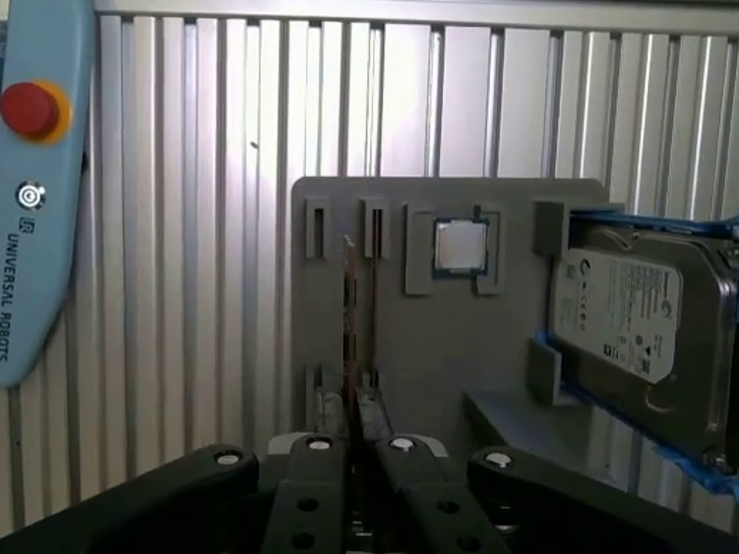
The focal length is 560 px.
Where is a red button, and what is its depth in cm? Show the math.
Location: (29, 108)
Endpoints: (11, 127), (47, 91)
Span in pixels = sqrt((47 - 11)^2 + (127 - 91)^2) = 51 px
Real span ≈ 2.8 cm
Distance = focal length * real span / span in pixels = 560 * 2.8 / 51 = 30.7 cm
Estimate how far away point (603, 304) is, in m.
0.314
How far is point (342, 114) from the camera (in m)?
0.366
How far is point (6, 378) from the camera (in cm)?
34.5
